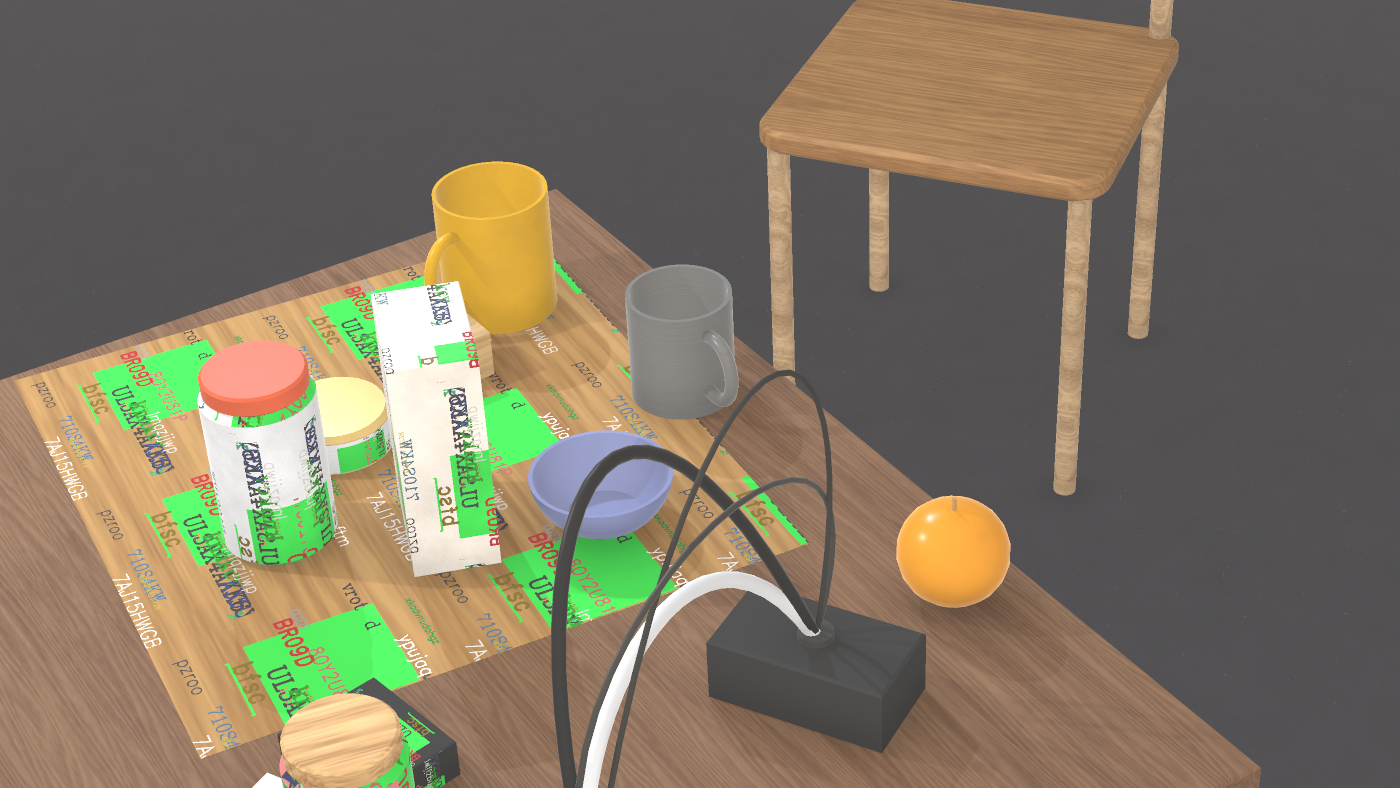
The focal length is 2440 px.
Q: Compute the real length of the jar near column 267, row 452. (in meters) Answer in a sentence.
A: In the real world, the longest dimension of the jar near column 267, row 452 is about 0.16 metres.
Q: Give the depth of the box near column 437, row 427 relative to the camera. (in meters) Answer in a sentence.
A: The camera is separated from the box near column 437, row 427 by 1.61 metres.
Q: How wide does the box near column 437, row 427 measure in meters? Answer in a sentence.
A: The true width of the box near column 437, row 427 is 0.06 metres.
Q: What's the minimum gripper opening that fits around the mug near column 495, row 248 in meters? Answer in a sentence.
A: A grasp on the mug near column 495, row 248 requires a jaw opening of about 0.10 metres.
Q: nearer the camera? the mug near column 495, row 248 or the jar near column 267, row 452
Answer in a sentence.
A: Out of the mug near column 495, row 248 and the jar near column 267, row 452, closest to the camera is the jar.
